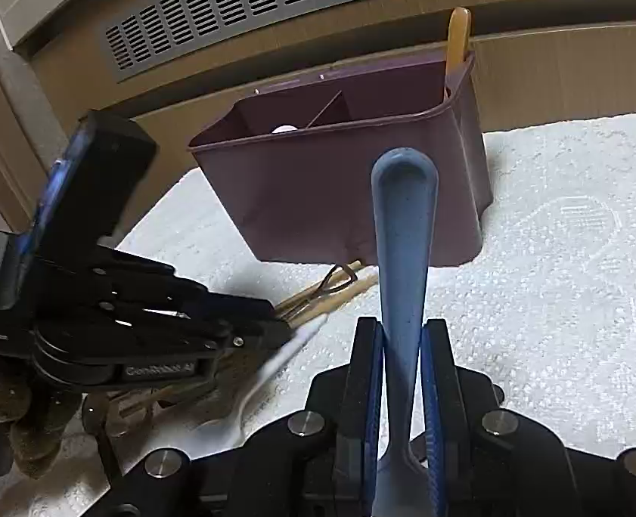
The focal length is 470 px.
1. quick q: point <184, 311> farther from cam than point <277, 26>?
nope
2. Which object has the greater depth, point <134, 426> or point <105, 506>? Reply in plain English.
My answer is point <134, 426>.
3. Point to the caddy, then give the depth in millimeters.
<342, 169>, 257 mm
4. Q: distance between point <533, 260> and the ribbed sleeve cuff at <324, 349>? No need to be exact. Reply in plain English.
I can't find the ribbed sleeve cuff in this picture.
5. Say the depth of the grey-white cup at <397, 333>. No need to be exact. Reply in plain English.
This image doesn't seem to have a grey-white cup in it.
